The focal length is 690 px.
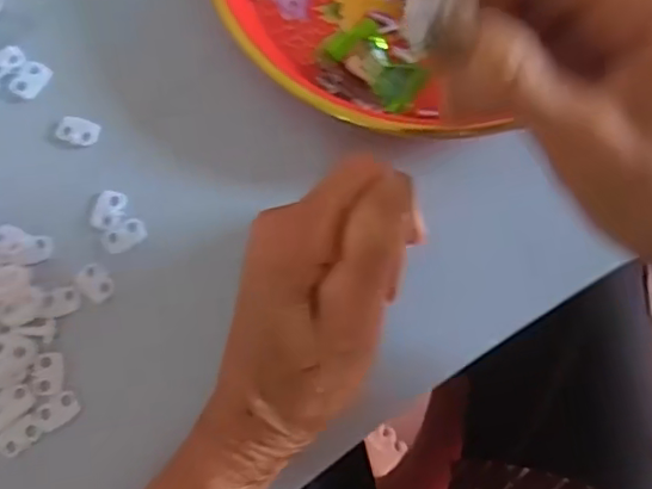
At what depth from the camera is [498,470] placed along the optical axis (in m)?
0.452

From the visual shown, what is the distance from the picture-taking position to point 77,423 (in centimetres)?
30.6

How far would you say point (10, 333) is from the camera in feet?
1.018

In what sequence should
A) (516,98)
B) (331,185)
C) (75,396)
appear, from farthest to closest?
1. (75,396)
2. (331,185)
3. (516,98)

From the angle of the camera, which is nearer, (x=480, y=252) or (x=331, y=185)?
(x=331, y=185)

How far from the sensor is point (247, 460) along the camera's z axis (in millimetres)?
252

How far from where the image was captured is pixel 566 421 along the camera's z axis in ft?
1.471

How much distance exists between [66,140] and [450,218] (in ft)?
0.607

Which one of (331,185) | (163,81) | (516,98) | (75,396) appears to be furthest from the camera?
(163,81)

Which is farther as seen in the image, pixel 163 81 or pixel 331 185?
pixel 163 81

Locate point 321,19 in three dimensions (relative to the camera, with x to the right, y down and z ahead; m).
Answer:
(-0.001, -0.111, 0.335)

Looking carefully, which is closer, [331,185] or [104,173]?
[331,185]

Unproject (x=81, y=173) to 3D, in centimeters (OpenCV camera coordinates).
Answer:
(-11.4, -3.4, 32.8)

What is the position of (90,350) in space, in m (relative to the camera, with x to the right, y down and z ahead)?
(-0.104, 0.046, 0.312)

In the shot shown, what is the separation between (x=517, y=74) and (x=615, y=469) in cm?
33.6

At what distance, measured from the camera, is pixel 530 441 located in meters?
0.461

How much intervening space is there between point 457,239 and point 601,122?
129 mm

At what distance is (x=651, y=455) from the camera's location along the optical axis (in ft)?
1.439

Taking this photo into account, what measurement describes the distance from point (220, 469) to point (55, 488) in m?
0.095

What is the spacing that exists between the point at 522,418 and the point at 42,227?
32.8 centimetres

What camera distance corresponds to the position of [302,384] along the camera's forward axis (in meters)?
0.242

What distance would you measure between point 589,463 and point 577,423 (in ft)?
0.084

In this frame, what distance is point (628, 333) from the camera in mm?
435
